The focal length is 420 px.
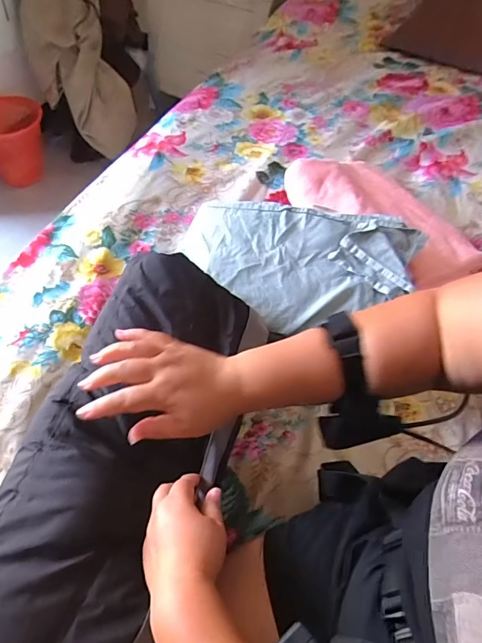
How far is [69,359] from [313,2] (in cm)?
140.9

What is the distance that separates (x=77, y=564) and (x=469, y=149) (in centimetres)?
118.2

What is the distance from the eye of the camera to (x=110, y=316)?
0.478 meters

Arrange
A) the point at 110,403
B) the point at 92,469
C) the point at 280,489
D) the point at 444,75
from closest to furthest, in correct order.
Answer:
the point at 110,403 < the point at 92,469 < the point at 280,489 < the point at 444,75

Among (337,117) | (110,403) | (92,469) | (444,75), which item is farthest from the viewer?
(444,75)

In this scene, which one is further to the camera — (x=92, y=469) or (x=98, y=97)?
(x=98, y=97)

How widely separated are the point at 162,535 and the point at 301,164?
2.319 ft

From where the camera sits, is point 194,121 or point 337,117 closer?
point 194,121

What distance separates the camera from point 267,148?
0.982 meters

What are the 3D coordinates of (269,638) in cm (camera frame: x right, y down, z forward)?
(2.0, 26.4, 33.1)

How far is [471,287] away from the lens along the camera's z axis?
381 millimetres

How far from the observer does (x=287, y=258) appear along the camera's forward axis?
64.7 cm

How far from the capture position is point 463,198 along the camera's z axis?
100.1cm

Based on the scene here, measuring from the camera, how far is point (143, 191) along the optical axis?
2.657ft

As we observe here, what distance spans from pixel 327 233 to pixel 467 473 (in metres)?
0.470

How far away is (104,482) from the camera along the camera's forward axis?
0.376 metres

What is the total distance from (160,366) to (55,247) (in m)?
0.460

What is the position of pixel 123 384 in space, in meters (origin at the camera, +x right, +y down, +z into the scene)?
(-0.109, 0.058, 0.357)

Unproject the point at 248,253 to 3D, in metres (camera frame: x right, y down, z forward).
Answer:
(0.000, -0.095, 0.646)

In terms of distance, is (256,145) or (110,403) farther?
(256,145)

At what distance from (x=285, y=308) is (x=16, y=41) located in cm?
122.5

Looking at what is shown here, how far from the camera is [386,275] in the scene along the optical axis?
0.644m

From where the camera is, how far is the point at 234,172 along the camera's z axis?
0.915m
